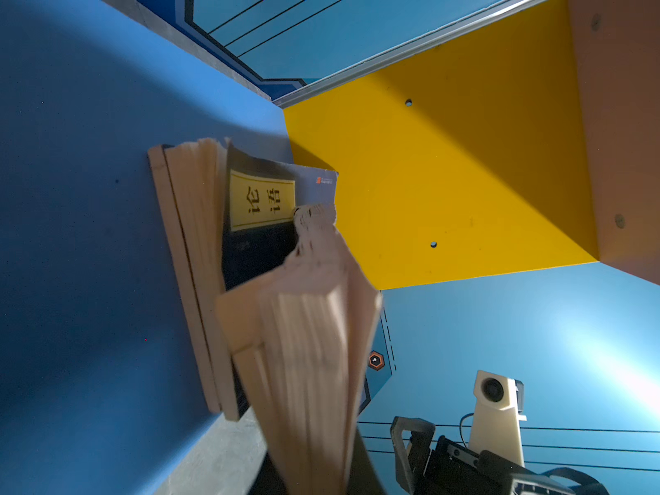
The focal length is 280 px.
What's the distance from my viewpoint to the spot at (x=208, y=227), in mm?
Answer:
131 millimetres
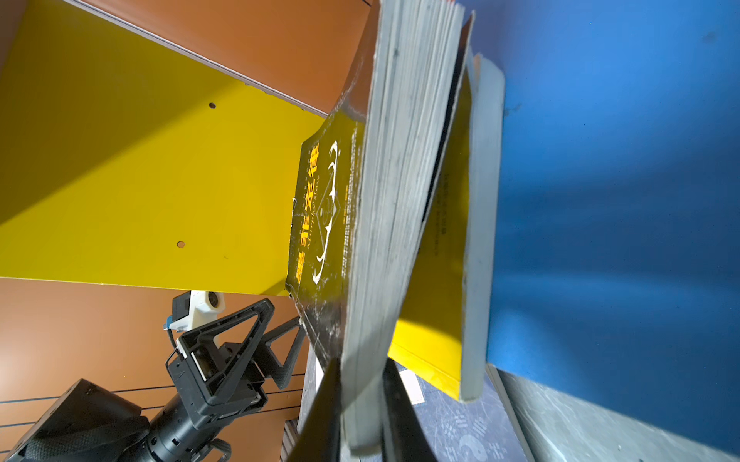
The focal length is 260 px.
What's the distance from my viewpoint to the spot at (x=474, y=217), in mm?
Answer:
110 millimetres
